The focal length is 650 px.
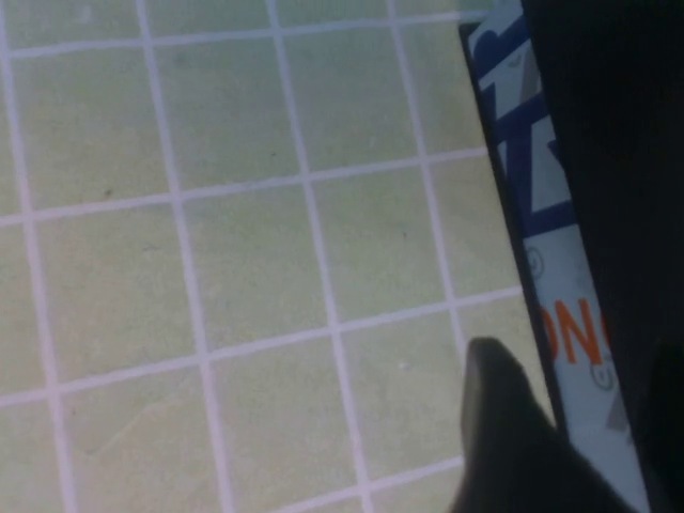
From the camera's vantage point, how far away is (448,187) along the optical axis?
211mm

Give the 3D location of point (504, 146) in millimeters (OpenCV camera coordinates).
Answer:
(54, -40, 212)

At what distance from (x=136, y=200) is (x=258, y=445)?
0.078 metres

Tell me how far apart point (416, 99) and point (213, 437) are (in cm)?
12.3

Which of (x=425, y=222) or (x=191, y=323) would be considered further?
(x=425, y=222)

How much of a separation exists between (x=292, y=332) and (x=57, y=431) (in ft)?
0.221

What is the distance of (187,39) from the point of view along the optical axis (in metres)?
0.195

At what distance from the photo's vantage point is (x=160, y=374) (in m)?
0.180

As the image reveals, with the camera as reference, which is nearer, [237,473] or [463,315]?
[237,473]

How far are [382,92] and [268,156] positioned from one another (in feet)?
0.144

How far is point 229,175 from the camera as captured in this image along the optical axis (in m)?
0.193

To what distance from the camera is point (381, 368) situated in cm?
19.7

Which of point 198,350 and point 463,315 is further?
point 463,315

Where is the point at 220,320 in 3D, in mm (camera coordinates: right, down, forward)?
(-34, 14, 186)

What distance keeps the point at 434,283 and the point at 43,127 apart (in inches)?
4.84

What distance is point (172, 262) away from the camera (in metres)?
0.185

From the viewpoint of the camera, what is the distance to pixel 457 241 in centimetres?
21.0

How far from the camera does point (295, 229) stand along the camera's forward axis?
0.196m

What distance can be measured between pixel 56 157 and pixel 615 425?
17.4cm

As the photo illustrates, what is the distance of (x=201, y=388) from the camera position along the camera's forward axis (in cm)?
18.2

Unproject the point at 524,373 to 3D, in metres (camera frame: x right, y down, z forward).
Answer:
(0.059, 0.033, 0.210)
